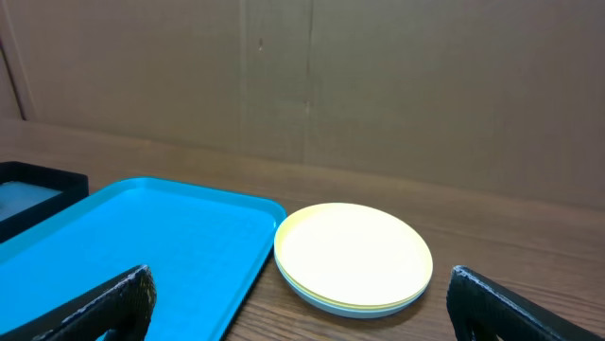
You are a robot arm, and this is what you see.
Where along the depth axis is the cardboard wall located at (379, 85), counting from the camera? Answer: ~56.4 cm.
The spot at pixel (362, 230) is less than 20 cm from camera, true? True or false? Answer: False.
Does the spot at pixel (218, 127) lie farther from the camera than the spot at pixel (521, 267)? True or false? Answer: True.
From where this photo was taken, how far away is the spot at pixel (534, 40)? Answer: ~47.5 cm.
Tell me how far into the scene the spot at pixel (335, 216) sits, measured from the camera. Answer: ~43.6 cm.
